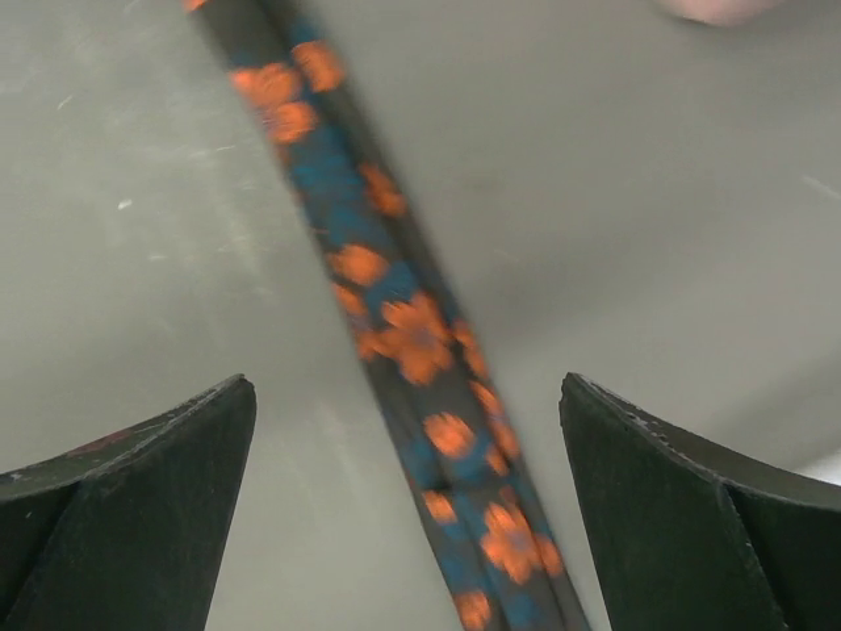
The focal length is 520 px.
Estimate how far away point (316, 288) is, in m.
0.270
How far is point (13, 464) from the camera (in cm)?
27.5
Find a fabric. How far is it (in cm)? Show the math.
Location: (486, 526)
Opposite edges: (349, 332), (447, 289)
Apparent span = √((447 − 349)² + (332 − 289)²) = 107 px
True span ≈ 5.6 cm
Depth = focal length × true span ÷ apparent span = 520 × 5.6 ÷ 107 = 27.2 cm
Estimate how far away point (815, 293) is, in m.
0.284
